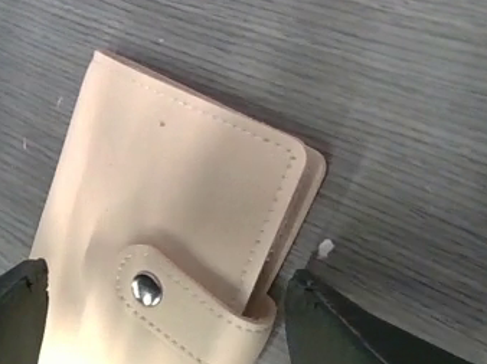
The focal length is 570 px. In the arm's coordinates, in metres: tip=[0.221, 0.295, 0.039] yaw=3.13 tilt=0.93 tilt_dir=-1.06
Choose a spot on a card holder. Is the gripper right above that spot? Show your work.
Card holder: at (179, 200)
Spot straight below the gripper: (169, 276)
Error right in the picture ≈ 0.003 m
Error up in the picture ≈ 0.020 m
Picture right, in the arm's axes = (cos(yaw), sin(yaw)) = (cos(3.13), sin(3.13)) = (-1.000, 0.012)
Picture up, in the arm's axes = (-sin(yaw), cos(yaw)) = (-0.012, -1.000)
Move = error right × picture right + error up × picture up = 0.003 × (-1.000, 0.012) + 0.020 × (-0.012, -1.000) = (-0.003, -0.020) m
Target = tip + move = (0.221, 0.295) + (-0.003, -0.020) = (0.218, 0.275) m
Length of the move = √((-0.003)² + (-0.020)²) = 0.02022 m
Lined up (within 0.02 m)? 0.02022 ≥ 0.02, so no
